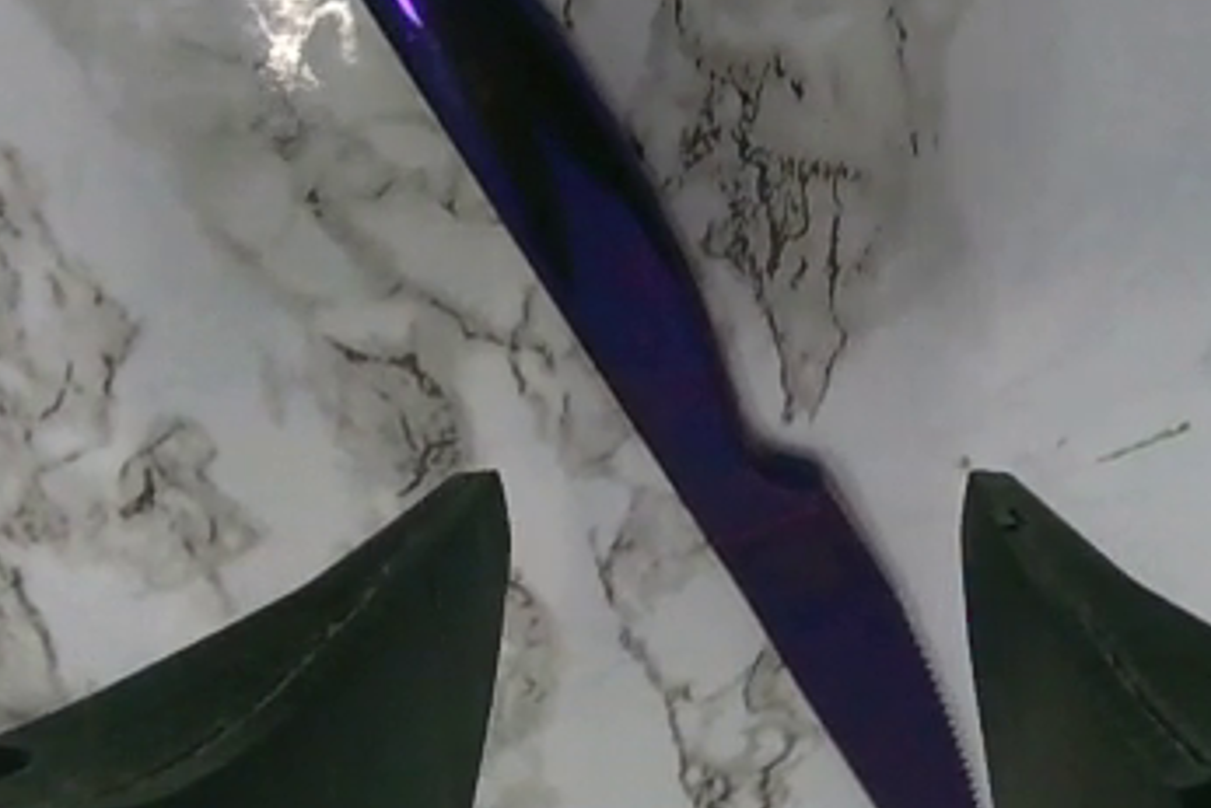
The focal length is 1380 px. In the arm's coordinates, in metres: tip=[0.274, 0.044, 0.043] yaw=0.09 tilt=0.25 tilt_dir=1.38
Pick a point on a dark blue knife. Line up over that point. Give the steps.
Dark blue knife: pixel (610, 288)
Going straight down, the gripper lands at: (720, 346)
Error right in the picture ≈ -0.012 m
Error up in the picture ≈ 0.011 m
Picture right, in the arm's axes = (cos(yaw), sin(yaw)) = (cos(0.09), sin(0.09)) = (0.996, 0.090)
Picture up, in the arm's axes = (-sin(yaw), cos(yaw)) = (-0.090, 0.996)
Move = error right · picture right + error up · picture up = -0.012 · (0.996, 0.090) + 0.011 · (-0.090, 0.996) = (-0.013, 0.010) m
Target = tip + move = (0.274, 0.044) + (-0.013, 0.010) = (0.261, 0.054) m
Length of the move = √((-0.013)² + 0.010²) = 0.016 m
Already lined up (within 0.02 m)? 0.016 < 0.02, so yes
